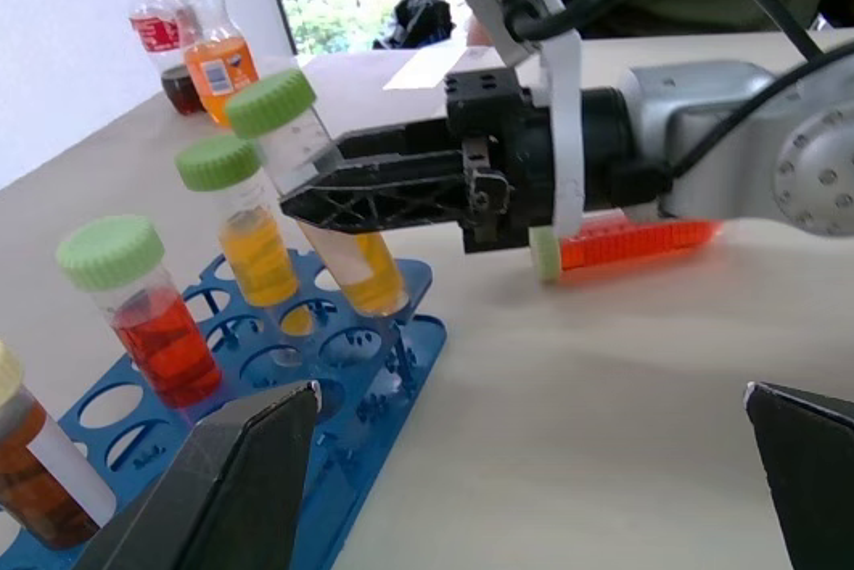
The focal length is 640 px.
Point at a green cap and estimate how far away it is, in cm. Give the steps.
Location: (113, 250)
Endpoints: (67, 274), (154, 230)
Apparent span = √((154 − 67)² + (274 − 230)²) = 97 px
True span ≈ 3.4 cm
Distance = focal length × true span / apparent span = 640 × 3.4 / 97 = 22.4 cm
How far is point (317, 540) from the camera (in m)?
0.25
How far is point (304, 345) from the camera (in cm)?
29.5
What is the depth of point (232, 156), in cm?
27.0
